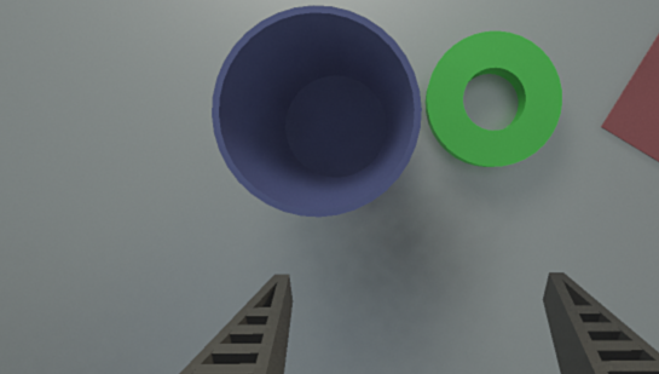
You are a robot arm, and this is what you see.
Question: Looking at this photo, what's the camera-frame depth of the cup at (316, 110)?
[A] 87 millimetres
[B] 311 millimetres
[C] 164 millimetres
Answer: B

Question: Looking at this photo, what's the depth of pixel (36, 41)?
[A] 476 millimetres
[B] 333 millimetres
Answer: B

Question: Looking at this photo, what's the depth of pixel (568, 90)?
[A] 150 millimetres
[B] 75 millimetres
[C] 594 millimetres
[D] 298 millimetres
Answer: D

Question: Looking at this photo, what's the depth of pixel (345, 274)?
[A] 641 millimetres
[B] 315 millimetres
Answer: B

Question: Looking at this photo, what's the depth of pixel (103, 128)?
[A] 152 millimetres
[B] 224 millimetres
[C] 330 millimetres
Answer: C

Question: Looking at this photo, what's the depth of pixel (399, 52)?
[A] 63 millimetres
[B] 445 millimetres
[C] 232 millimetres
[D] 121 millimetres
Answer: C

